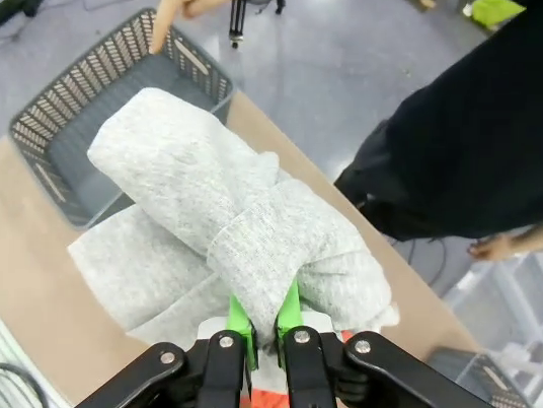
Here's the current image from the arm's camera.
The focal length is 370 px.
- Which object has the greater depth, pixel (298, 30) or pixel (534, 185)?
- Pixel (298, 30)
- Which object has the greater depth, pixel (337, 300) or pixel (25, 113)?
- Pixel (25, 113)
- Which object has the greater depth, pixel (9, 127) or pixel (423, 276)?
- Pixel (423, 276)
